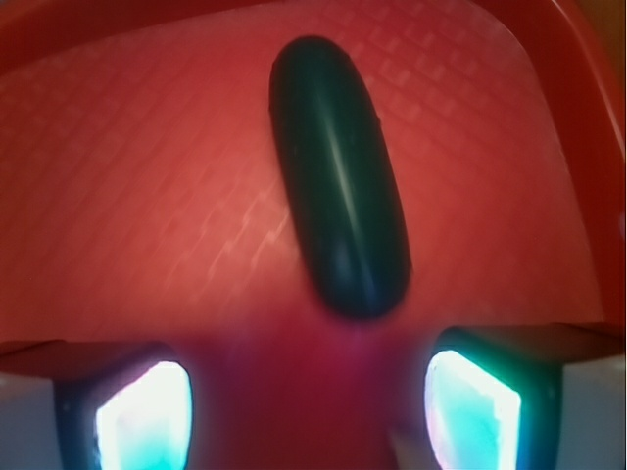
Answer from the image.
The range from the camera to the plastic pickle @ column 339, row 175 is 8 cm.
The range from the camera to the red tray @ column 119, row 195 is 10 cm.
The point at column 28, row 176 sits 10 cm from the camera.
